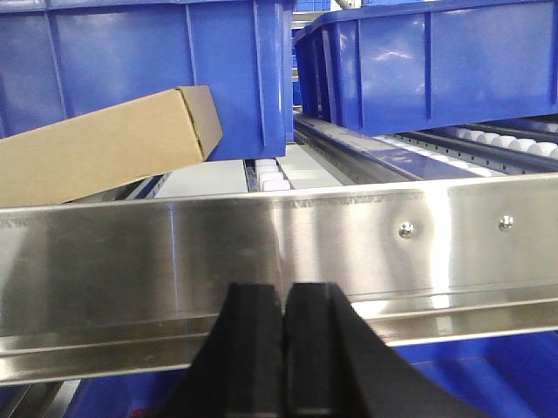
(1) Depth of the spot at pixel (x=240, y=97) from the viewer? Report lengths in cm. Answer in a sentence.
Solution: The spot at pixel (x=240, y=97) appears at a camera distance of 44.1 centimeters.
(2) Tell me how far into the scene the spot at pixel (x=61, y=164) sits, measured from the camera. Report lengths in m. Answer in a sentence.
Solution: The spot at pixel (x=61, y=164) sits 0.274 meters from the camera.
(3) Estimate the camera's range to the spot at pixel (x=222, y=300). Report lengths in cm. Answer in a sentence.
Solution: The spot at pixel (x=222, y=300) has a depth from the camera of 22.4 centimeters.
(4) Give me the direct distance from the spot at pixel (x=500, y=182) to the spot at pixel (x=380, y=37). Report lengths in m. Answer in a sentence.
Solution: A string stretched from the spot at pixel (x=500, y=182) to the spot at pixel (x=380, y=37) would measure 0.438 meters.
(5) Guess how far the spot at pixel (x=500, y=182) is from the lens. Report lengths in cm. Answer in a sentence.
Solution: Measured from the camera, the spot at pixel (x=500, y=182) is 22.1 centimeters away.
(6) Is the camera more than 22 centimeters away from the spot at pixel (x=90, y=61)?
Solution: Yep.
